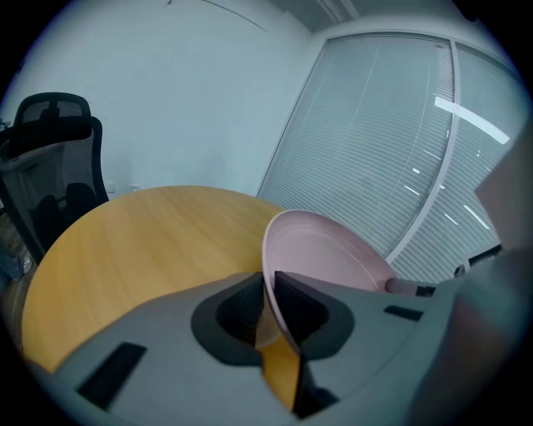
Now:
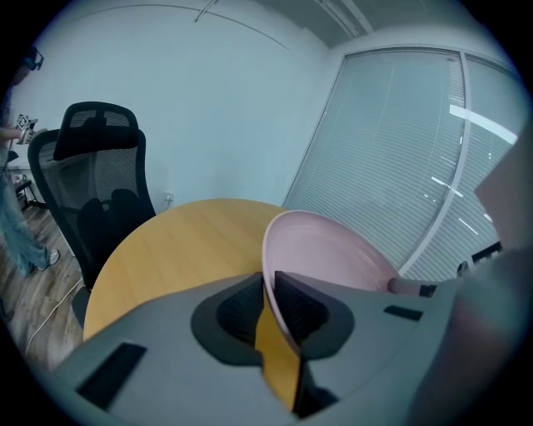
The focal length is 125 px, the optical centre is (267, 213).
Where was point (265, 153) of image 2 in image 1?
[236, 140]
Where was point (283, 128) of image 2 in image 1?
[257, 114]
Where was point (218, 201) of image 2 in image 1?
[171, 190]
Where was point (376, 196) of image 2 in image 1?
[354, 184]
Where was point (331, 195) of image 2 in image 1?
[306, 185]
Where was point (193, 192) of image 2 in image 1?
[160, 185]
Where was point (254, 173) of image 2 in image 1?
[225, 162]
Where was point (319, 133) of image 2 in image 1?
[295, 120]
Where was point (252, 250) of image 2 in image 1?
[193, 246]
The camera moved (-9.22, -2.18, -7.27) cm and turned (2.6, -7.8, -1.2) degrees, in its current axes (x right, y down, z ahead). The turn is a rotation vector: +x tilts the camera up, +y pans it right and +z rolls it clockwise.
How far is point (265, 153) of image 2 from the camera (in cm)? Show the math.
Same point in image 1: (236, 140)
Lens distortion: too large to triangulate
Depth ≈ 107.6 cm
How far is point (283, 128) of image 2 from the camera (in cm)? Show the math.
Same point in image 1: (257, 114)
Lens distortion: too large to triangulate
Depth ≈ 100.5 cm
